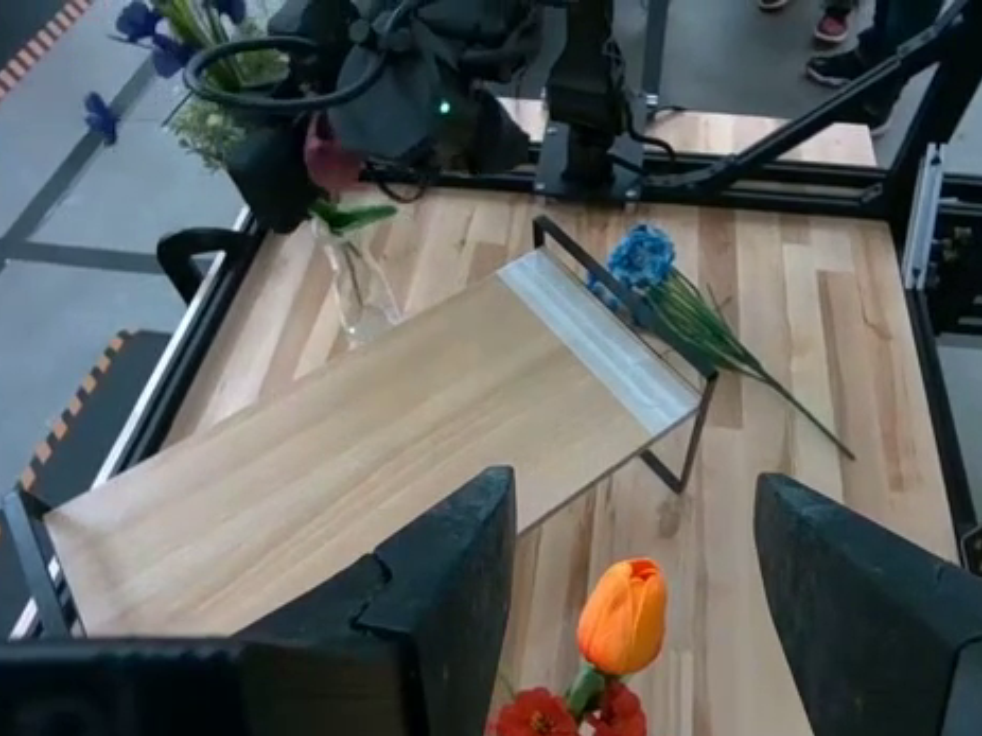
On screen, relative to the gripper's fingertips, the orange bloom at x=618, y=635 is lower.
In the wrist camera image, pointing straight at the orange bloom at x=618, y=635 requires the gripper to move down.
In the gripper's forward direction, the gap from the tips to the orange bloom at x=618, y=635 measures 4.5 in.
